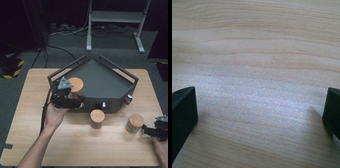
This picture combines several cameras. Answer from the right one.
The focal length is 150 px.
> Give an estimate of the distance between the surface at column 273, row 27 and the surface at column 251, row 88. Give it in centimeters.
6.7 centimeters
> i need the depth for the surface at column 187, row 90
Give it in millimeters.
77 millimeters
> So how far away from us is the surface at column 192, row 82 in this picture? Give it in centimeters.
11.2 centimeters
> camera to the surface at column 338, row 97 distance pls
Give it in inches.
3.1 inches
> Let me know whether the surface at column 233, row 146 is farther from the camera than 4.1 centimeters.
yes
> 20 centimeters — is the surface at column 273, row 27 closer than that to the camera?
yes
